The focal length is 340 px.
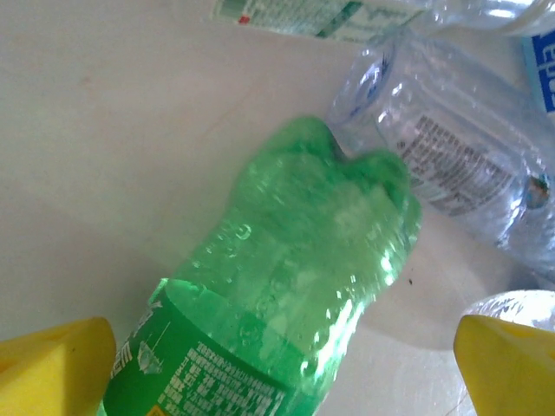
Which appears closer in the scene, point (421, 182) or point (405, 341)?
point (421, 182)

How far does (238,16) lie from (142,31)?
3.5cm

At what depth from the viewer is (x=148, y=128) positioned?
0.411 feet

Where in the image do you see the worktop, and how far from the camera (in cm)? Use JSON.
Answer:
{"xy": [104, 130], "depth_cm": 12.1}

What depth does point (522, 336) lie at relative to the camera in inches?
2.97

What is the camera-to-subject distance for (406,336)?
0.168 m

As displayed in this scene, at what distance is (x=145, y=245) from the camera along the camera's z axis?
0.418 ft

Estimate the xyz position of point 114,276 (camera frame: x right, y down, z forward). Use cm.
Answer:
(-6.0, 2.6, 12.5)

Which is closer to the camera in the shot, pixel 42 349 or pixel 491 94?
pixel 42 349

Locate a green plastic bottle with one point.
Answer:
[295,269]

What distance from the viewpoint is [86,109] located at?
0.118m

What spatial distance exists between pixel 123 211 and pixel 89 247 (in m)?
0.017

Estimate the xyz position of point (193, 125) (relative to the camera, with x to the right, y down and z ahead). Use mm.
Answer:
(-32, -32, 130)

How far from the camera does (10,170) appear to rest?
0.368 ft

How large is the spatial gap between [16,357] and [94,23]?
10.7 centimetres

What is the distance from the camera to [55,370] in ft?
0.236

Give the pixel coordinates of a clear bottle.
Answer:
(459,156)

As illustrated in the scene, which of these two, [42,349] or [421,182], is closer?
[42,349]

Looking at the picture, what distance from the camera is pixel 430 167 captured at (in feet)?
0.384

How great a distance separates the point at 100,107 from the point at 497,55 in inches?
7.63
